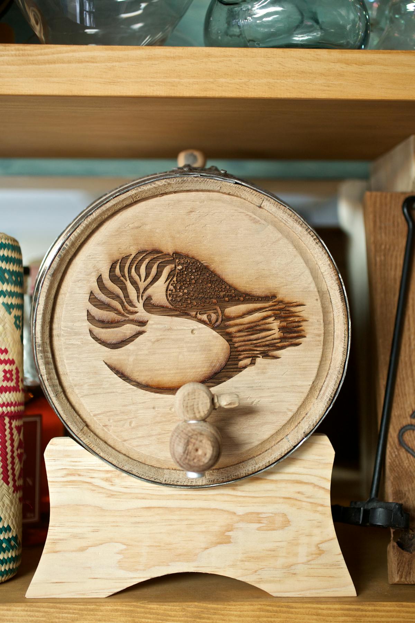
### I'd like to know the width of the small wooden barrel.
Measured across, the small wooden barrel comes to 0.200 m.

### The bottle label and the wooden plank at pixel 190,529: which one is nearer to the camera?
Of the bottle label and the wooden plank at pixel 190,529, the one in front from the camera's view is the wooden plank.

### Which of the amber glass bottle and the small wooden barrel is at the front, depth-wise?
Of the amber glass bottle and the small wooden barrel, the shallower in depth is the small wooden barrel.

### Estimate the actual length of the bottle label.
The real-world length of the bottle label comes to approximately 0.082 m.

